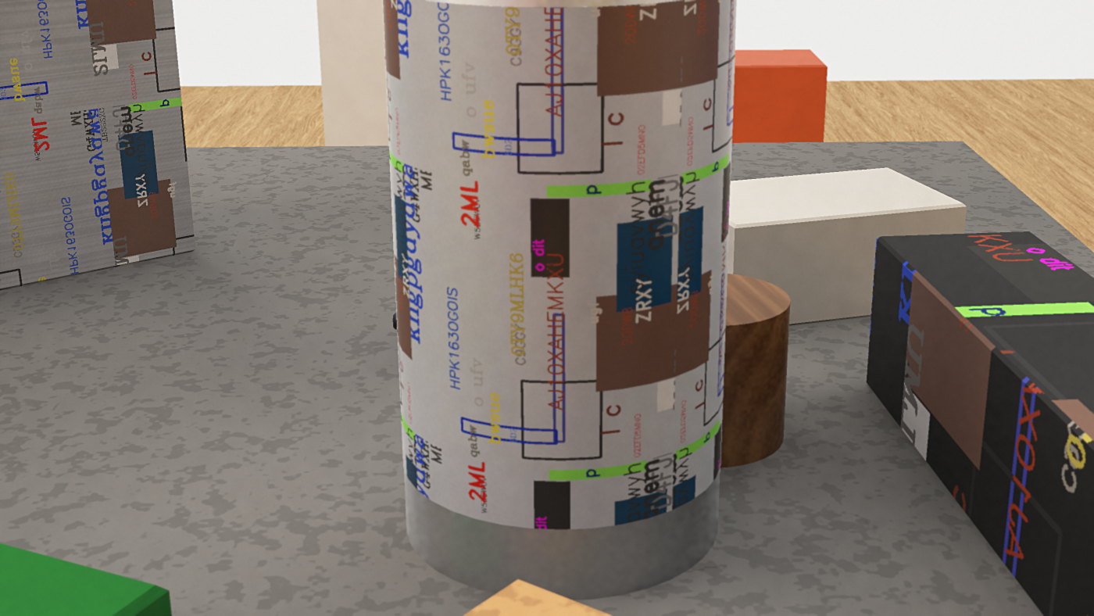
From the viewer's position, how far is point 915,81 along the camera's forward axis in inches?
191.39

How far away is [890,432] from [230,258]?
9.10 inches

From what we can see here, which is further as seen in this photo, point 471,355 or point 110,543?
point 110,543

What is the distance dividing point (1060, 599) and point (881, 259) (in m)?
0.115

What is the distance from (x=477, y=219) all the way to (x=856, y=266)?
18.8 centimetres

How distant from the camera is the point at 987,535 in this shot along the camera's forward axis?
29.3cm

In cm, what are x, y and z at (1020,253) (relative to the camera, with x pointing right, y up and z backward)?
(11.1, 1.3, -34.4)

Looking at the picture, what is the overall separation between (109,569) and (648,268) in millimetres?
123

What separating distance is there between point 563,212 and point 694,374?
0.143 ft

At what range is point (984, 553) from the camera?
291mm

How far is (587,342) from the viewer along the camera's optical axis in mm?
258

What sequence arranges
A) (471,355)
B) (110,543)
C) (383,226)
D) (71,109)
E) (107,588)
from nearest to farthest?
(107,588), (471,355), (110,543), (71,109), (383,226)

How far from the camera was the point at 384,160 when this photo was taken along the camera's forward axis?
0.601m

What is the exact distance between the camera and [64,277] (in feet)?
1.508

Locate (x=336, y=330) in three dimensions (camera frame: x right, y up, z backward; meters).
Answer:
(-0.059, -0.006, -0.413)

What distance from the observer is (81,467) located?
1.086 ft

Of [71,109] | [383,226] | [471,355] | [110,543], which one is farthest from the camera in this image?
[383,226]

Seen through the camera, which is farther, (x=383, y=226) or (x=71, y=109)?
(x=383, y=226)

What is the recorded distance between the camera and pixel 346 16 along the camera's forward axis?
11.517 feet

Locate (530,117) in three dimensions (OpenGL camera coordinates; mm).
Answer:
(-3, 32, -245)

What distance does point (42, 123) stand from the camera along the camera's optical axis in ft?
1.450

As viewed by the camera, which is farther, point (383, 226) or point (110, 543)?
point (383, 226)

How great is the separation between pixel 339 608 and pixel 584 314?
0.239 feet
